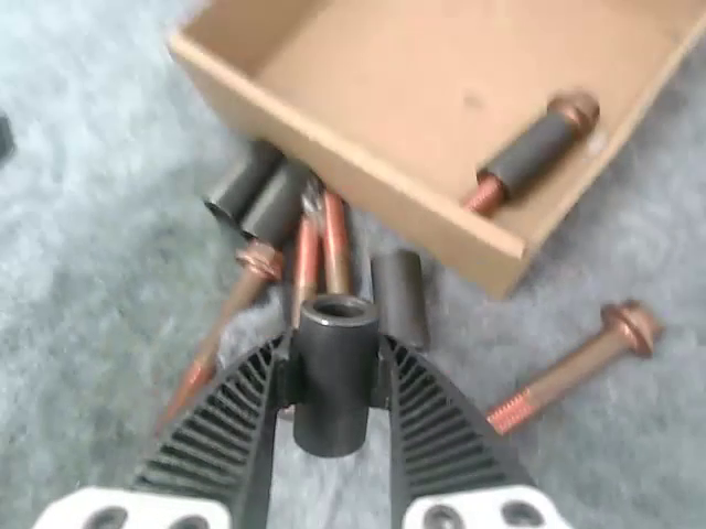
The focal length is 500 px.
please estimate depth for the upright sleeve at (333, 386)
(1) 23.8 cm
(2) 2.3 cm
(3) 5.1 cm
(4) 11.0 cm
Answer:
(4) 11.0 cm
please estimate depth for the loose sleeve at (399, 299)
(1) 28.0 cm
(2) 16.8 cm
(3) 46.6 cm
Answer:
(2) 16.8 cm
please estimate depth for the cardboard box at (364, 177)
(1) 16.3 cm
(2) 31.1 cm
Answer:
(1) 16.3 cm
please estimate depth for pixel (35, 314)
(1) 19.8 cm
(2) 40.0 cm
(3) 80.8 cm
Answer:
(1) 19.8 cm
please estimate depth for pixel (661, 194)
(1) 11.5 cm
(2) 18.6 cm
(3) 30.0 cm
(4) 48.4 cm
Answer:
(2) 18.6 cm
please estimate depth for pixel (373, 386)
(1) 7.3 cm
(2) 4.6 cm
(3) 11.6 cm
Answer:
(3) 11.6 cm
